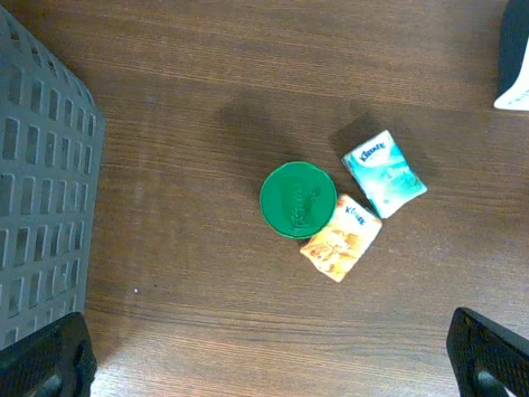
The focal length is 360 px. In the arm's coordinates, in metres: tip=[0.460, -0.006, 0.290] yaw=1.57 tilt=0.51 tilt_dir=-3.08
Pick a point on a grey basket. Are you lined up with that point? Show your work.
Grey basket: pixel (8, 121)
Spot straight below the gripper: (279, 246)
Error right in the image ≈ -0.181 m
Error up in the image ≈ 0.092 m
Image right, in the arm's axes = (cos(yaw), sin(yaw)) = (cos(1.57), sin(1.57)) = (0.001, 1.000)
Image up, in the arm's axes = (-sin(yaw), cos(yaw)) = (-1.000, 0.001)
Move = error right × image right + error up × image up = -0.181 × (0.001, 1.000) + 0.092 × (-1.000, 0.001) = (-0.092, -0.181) m
Target = tip + move = (0.460, -0.006) + (-0.092, -0.181) = (0.368, -0.187) m
Length of the move = √((-0.092)² + (-0.181)²) = 0.203 m
Lined up (within 0.02 m)? 0.203 ≥ 0.02, so no
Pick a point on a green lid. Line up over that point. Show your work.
Green lid: pixel (299, 196)
Spot straight below the gripper: (279, 246)
Error right in the image ≈ 0.017 m
Error up in the image ≈ 0.049 m
Image right, in the arm's axes = (cos(yaw), sin(yaw)) = (cos(1.57), sin(1.57)) = (0.001, 1.000)
Image up, in the arm's axes = (-sin(yaw), cos(yaw)) = (-1.000, 0.001)
Move = error right × image right + error up × image up = 0.017 × (0.001, 1.000) + 0.049 × (-1.000, 0.001) = (-0.049, 0.017) m
Target = tip + move = (0.460, -0.006) + (-0.049, 0.017) = (0.411, 0.011) m
Length of the move = √((-0.049)² + 0.017²) = 0.052 m
Already lined up (within 0.02 m)? 0.052 ≥ 0.02, so no
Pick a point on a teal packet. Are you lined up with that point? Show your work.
Teal packet: pixel (376, 163)
Spot straight below the gripper: (279, 246)
Error right in the image ≈ 0.095 m
Error up in the image ≈ 0.086 m
Image right, in the arm's axes = (cos(yaw), sin(yaw)) = (cos(1.57), sin(1.57)) = (0.001, 1.000)
Image up, in the arm's axes = (-sin(yaw), cos(yaw)) = (-1.000, 0.001)
Move = error right × image right + error up × image up = 0.095 × (0.001, 1.000) + 0.086 × (-1.000, 0.001) = (-0.086, 0.095) m
Target = tip + move = (0.460, -0.006) + (-0.086, 0.095) = (0.374, 0.089) m
Length of the move = √((-0.086)² + 0.095²) = 0.128 m
Lined up (within 0.02 m)? 0.128 ≥ 0.02, so no
